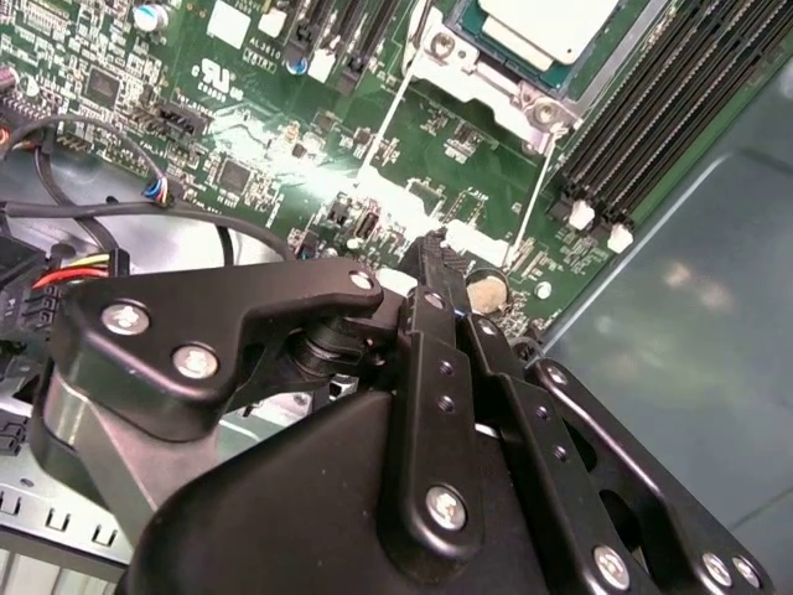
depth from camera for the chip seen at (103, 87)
roughly 19.0 centimetres

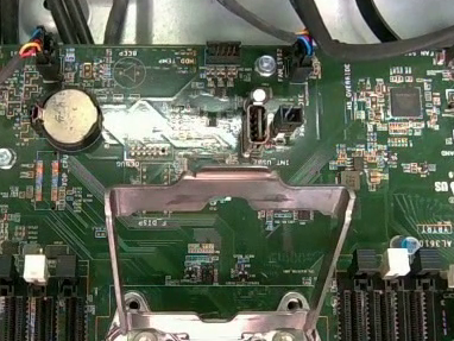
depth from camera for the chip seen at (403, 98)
roughly 17.3 centimetres

